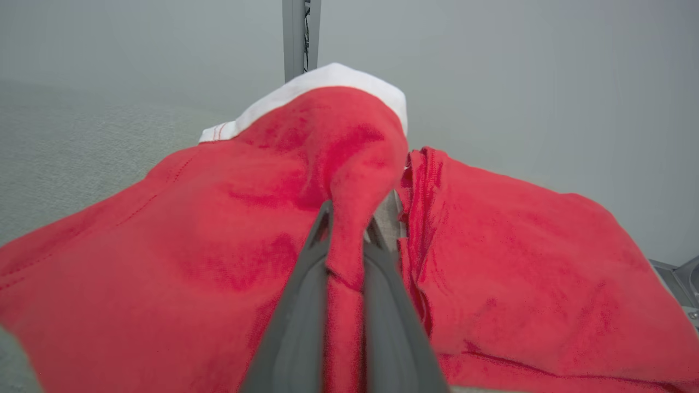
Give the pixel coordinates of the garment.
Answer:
(218, 229)

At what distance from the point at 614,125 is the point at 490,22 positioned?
320 mm

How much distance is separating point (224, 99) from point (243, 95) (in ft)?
0.156

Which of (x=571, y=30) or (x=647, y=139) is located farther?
(x=647, y=139)

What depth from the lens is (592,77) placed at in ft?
1.433

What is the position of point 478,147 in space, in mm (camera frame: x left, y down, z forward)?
(-275, -95, 560)

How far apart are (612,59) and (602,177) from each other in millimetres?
261

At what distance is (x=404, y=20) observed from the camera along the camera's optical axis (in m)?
0.430

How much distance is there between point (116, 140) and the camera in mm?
220

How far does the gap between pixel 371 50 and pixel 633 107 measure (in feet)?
1.580

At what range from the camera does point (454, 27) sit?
424 millimetres

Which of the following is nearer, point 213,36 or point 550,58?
point 550,58

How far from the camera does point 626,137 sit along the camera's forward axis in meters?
0.492

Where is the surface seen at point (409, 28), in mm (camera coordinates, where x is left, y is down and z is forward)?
(-102, -270, 437)

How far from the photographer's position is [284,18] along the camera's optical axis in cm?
46.0

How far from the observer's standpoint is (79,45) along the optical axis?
1.793 ft

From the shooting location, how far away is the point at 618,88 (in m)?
0.438
